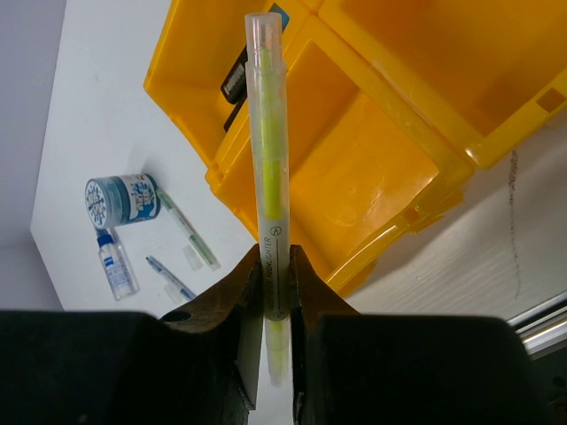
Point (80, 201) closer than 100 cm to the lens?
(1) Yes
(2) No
1

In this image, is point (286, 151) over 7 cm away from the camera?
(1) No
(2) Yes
2

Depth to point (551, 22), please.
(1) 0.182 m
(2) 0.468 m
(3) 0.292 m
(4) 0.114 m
1

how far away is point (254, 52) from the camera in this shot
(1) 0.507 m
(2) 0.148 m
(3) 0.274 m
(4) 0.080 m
4

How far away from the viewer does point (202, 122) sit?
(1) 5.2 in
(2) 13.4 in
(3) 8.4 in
2

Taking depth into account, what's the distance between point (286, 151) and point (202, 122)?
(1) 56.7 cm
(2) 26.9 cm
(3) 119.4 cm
2

